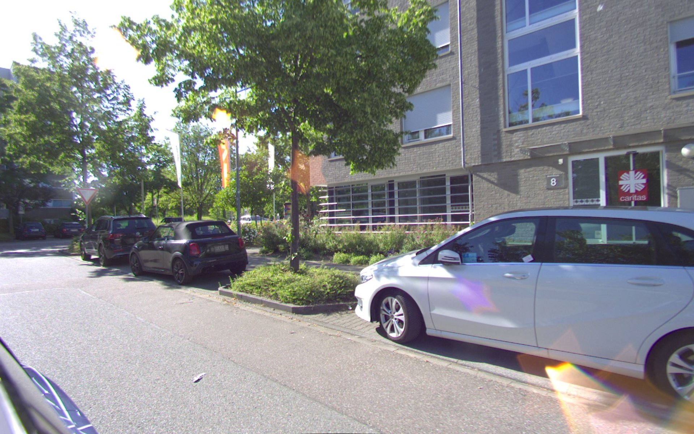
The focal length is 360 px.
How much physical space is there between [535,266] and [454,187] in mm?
10329

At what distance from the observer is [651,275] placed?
2.84 meters

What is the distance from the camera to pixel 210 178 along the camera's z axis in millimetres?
51729

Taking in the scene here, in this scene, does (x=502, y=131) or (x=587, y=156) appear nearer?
(x=587, y=156)

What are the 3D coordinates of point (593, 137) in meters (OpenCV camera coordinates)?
(6.73, -2.03, 9.65)

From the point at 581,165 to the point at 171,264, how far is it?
11.1 metres

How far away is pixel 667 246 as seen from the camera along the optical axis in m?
2.86

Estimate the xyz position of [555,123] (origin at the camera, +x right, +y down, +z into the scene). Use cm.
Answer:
(609, -255, 1029)

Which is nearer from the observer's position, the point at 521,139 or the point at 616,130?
the point at 616,130

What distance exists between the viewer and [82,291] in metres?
7.79

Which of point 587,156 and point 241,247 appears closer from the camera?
point 241,247

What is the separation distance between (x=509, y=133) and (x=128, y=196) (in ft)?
139

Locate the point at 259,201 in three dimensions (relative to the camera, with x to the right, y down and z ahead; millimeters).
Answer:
(-4621, -745, 20290)

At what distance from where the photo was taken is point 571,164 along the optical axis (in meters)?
10.1

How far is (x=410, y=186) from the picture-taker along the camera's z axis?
14421mm

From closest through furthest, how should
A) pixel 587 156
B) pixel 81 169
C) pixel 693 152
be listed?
pixel 693 152 < pixel 587 156 < pixel 81 169

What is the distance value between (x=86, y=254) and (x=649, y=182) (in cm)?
1801

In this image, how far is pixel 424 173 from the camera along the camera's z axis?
1356 cm

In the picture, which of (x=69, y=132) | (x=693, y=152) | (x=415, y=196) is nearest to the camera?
(x=693, y=152)

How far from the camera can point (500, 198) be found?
11368mm

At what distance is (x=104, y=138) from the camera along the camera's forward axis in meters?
16.0

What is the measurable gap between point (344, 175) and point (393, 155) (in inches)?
380

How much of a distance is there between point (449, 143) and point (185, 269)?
9120 millimetres
